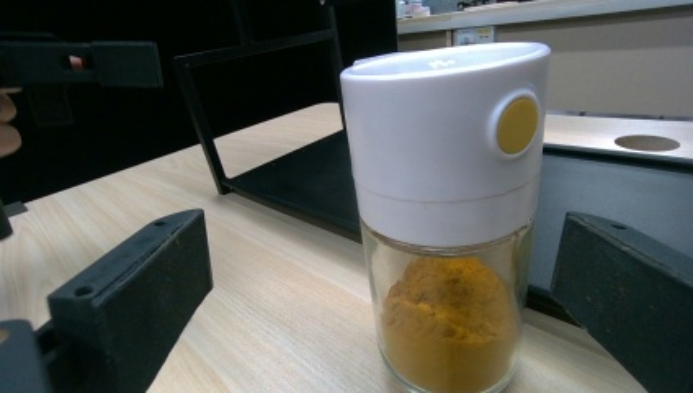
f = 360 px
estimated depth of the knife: Can't see any knife
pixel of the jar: x=445, y=221
